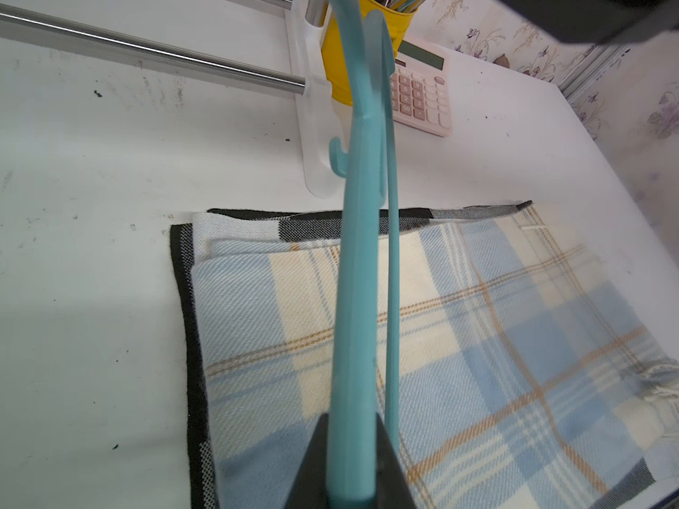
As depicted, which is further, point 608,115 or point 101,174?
point 608,115

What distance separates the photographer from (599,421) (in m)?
0.285

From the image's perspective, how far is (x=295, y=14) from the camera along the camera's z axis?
0.391m

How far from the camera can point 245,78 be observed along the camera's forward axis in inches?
12.79

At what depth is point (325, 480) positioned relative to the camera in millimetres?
69

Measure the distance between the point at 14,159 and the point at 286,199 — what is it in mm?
205

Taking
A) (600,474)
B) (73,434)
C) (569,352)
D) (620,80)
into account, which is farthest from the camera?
(620,80)

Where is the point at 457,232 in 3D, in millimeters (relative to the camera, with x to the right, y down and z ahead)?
(125, -22, 319)

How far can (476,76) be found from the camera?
0.587 m

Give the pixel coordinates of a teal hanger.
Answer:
[355, 266]

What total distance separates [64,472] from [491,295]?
0.345m

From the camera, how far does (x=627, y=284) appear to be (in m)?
0.460

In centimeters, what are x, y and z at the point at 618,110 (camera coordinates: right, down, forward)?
(65.5, -31.7, 69.3)

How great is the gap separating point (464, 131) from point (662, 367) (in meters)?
0.370

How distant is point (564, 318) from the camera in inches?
13.06

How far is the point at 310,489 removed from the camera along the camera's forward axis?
0.216 ft

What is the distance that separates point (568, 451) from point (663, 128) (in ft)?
2.408

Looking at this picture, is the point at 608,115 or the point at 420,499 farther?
the point at 608,115
